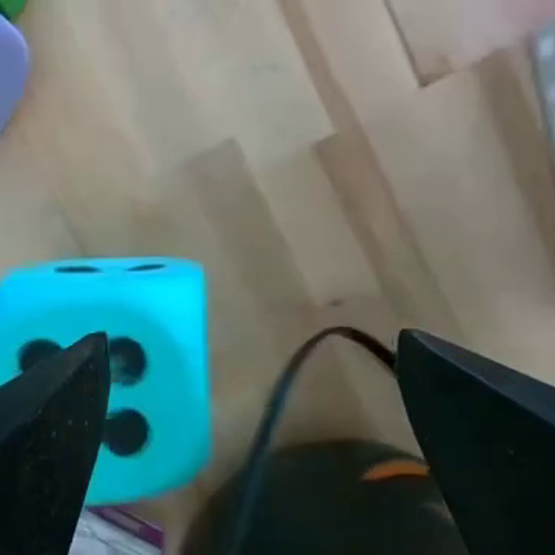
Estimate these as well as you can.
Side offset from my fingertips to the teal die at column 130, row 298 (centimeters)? left: 4.0
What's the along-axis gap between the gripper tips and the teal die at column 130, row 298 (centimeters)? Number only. 5.9
